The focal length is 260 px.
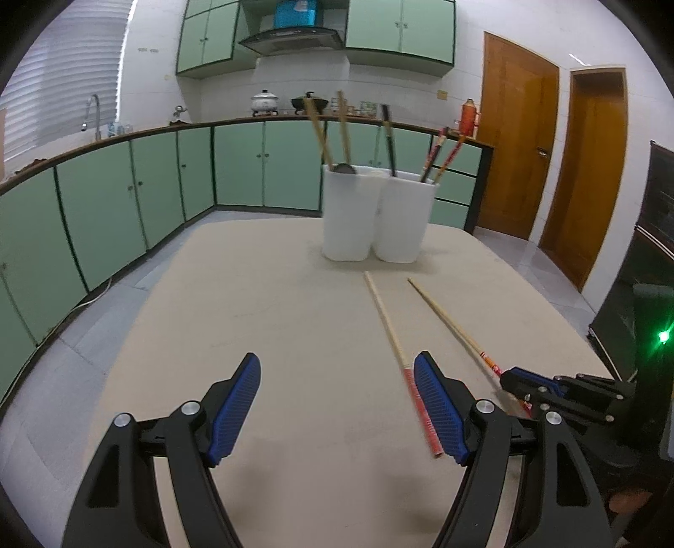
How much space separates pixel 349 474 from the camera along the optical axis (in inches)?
5.17

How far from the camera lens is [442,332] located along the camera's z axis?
24.8 centimetres

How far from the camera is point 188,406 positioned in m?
0.071

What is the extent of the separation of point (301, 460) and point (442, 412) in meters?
0.105

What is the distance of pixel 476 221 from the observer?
1.702 metres

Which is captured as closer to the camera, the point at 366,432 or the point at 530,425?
the point at 530,425

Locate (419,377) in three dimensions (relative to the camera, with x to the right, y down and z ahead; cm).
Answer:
(3.8, 4.2, 11.0)

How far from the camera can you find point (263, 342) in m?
0.220

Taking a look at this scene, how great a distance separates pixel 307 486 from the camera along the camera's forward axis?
0.123 meters

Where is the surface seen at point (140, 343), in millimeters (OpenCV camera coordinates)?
(-191, 55, 195)

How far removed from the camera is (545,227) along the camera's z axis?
1.923 m

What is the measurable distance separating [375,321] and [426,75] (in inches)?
92.13

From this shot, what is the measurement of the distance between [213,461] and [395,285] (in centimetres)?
28.3

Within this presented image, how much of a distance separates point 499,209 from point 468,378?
2.537 metres

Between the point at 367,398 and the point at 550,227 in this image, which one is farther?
the point at 550,227

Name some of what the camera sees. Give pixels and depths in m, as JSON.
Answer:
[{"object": "beige table", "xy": [274, 316], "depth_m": 0.250}, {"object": "holders", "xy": [376, 215], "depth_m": 0.324}]

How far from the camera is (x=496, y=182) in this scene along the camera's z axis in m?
1.949

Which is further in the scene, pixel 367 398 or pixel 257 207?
pixel 257 207
